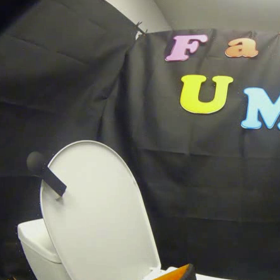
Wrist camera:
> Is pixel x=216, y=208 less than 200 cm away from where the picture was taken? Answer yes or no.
Yes.
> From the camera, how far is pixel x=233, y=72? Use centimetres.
It's roughly 112.4 cm from the lens.
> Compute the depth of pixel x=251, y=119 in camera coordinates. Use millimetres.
Close to 1018 mm.
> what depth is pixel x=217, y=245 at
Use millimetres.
Around 976 mm.
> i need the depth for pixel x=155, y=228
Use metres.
The depth is 1.143 m.
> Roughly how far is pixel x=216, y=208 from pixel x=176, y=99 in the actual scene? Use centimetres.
75.9 cm
